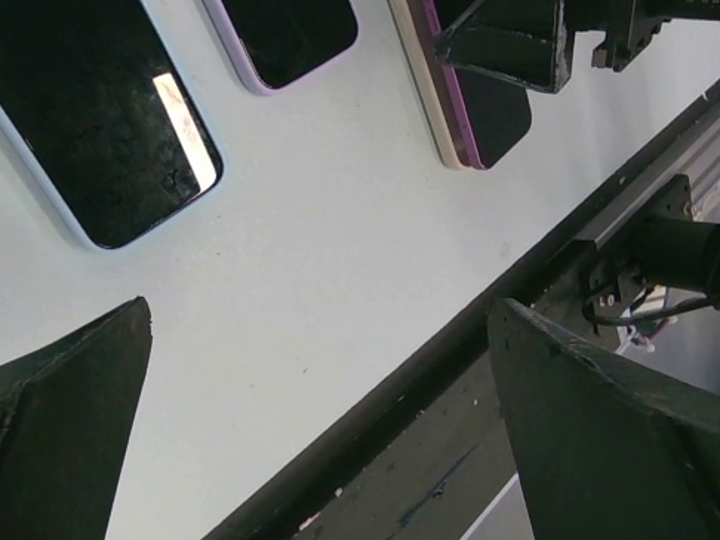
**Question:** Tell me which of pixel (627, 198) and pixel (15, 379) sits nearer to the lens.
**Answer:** pixel (15, 379)

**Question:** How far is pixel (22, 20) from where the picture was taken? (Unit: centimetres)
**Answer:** 20.2 centimeters

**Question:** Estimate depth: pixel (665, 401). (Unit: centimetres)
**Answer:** 8.5 centimeters

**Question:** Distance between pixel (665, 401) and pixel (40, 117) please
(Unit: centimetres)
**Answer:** 22.2 centimeters

